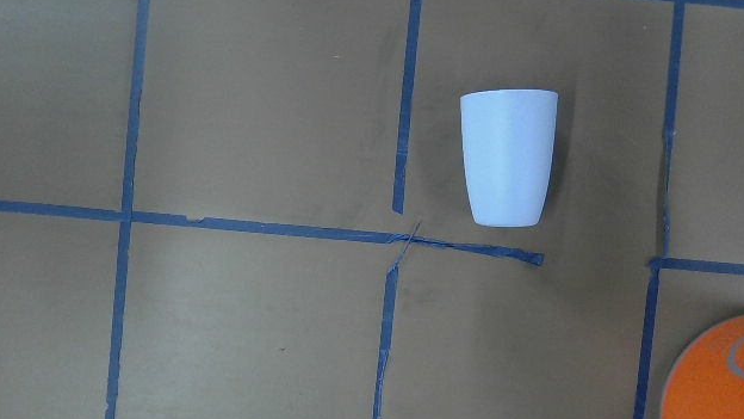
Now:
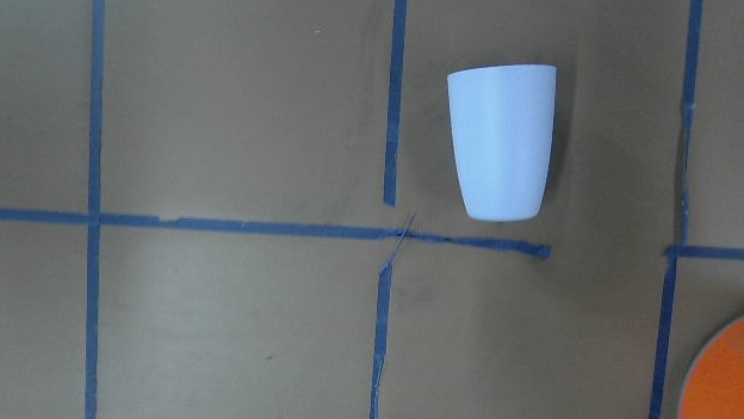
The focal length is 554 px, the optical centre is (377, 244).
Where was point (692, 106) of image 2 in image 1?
[672, 133]
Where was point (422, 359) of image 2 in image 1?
[424, 356]
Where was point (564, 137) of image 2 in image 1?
[558, 156]
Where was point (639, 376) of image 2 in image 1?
[624, 378]
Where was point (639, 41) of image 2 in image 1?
[626, 73]
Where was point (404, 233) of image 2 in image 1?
[411, 238]
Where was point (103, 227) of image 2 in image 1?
[134, 224]
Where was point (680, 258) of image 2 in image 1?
[662, 269]
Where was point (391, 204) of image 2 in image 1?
[399, 212]
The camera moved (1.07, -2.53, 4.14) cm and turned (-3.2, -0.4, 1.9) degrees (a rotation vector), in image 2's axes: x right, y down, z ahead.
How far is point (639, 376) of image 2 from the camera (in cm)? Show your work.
In image 1: (624, 378)
Lens distortion: small
Corrected for the turn = (624, 378) rotated by (3.2, 0.4, -1.9) degrees = (630, 338)
Shift in y = 338 − 376 = -38 px
Pixels from centre = 338 − 244 = 94 px
Depth = (focal length × move down − pixels from centre × move ahead) / shift = (554 × (-2.53) − 94 × 4.14) / (-38) = (-1401.62 − 389.16) / (-38) = -1790.78 / (-38) = 47.1 cm
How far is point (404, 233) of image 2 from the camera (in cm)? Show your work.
In image 1: (411, 238)
Lens distortion: small
Corrected for the turn = (411, 238) rotated by (3.2, 0.4, -1.9) degrees = (414, 206)
Shift in y = 206 − 233 = -27 px
Pixels from centre = 206 − 244 = -38 px
Depth = (focal length × move down − pixels from centre × move ahead) / shift = (554 × (-2.53) − (-38) × 4.14) / (-27) = (-1401.62 − (-157.32)) / (-27) = -1244.3 / (-27) = 46.1 cm
